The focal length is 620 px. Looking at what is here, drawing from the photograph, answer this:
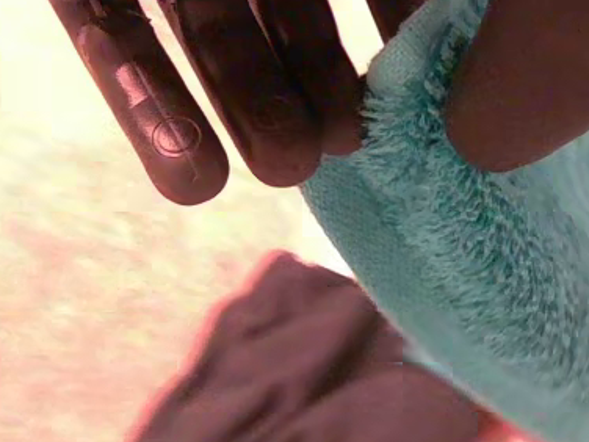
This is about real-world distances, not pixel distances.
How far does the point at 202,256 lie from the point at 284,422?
1.173ft

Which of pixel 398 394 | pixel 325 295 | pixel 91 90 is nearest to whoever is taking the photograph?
pixel 398 394

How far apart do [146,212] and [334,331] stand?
337mm

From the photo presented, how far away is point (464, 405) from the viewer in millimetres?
326

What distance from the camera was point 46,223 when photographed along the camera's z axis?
62.7cm

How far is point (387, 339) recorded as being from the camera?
1.309 feet

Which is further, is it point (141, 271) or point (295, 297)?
point (141, 271)

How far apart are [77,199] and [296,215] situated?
0.234 meters

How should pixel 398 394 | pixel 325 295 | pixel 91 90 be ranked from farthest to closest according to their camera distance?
pixel 91 90 → pixel 325 295 → pixel 398 394

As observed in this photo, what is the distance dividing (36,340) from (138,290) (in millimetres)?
105

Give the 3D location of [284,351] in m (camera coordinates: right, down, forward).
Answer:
(-0.005, 0.079, 0.378)

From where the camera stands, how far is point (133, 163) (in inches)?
25.55

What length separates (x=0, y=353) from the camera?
62.5 centimetres

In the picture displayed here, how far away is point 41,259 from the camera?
2.061ft

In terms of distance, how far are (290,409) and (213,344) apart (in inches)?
4.46

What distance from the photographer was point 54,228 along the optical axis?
24.77 inches

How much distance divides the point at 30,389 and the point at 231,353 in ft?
1.080

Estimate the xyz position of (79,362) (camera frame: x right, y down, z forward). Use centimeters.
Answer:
(-21.6, 14.3, 65.0)

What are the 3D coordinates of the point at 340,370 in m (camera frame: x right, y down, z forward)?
(0.028, 0.089, 0.369)

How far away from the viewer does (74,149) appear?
0.628 metres

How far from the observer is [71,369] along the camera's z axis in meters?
0.647

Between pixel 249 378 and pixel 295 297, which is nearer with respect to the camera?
pixel 249 378
